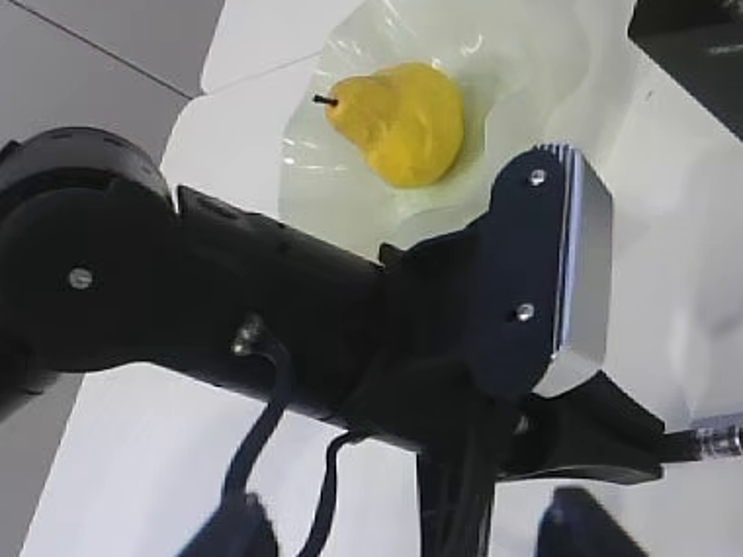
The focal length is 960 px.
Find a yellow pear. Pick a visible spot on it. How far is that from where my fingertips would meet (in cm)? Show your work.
Where the fingertips would meet: pixel (396, 517), depth: about 12.1 cm
Yellow pear: pixel (395, 122), depth: about 54.9 cm
Ahead = object depth - fingertip depth = 54.9 - 12.1 = 42.8 cm
Right of the fingertips: about -0.4 cm
Down from the fingertips: about -13.7 cm
Total distance = sqrt(ahead^2 + right^2 + down^2) = sqrt(42.8^2 + (-0.4)^2 + (-13.7)^2) = 44.9 cm
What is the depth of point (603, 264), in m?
0.286
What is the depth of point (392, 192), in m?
0.609
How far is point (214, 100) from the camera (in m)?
0.900
